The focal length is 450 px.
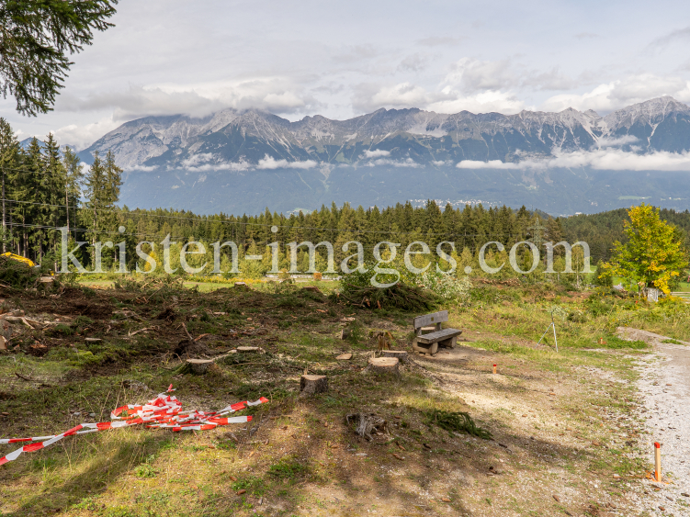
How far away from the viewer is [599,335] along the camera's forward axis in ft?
54.1

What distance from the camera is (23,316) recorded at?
33.1ft

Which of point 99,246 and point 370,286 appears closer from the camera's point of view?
point 370,286

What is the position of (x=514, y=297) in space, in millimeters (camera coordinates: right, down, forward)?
(10056, 2353, 27036)

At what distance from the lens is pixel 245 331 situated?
12.7m

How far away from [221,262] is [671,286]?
39.1 m

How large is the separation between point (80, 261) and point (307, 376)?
187 feet

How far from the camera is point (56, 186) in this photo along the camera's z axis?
55688 millimetres

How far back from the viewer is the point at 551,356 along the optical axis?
1275 centimetres

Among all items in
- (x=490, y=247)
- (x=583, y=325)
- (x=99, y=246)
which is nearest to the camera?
(x=583, y=325)

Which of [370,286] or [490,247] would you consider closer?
[370,286]

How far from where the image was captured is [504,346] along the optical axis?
1365 centimetres

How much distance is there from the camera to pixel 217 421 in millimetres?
5616

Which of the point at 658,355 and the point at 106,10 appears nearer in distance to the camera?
the point at 106,10

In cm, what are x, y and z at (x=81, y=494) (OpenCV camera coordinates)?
(-238, 213, 393)

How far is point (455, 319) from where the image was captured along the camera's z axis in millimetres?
18260

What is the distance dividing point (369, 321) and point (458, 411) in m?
10.1

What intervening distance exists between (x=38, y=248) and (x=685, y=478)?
63.9 m

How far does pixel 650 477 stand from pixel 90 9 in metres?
10.4

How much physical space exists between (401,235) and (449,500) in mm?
72705

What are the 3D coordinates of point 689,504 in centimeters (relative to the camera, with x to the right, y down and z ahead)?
(383, 274, 516)

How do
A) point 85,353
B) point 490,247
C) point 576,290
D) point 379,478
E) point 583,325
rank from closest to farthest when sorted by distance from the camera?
point 379,478, point 85,353, point 583,325, point 576,290, point 490,247

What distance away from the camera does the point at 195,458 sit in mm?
4772
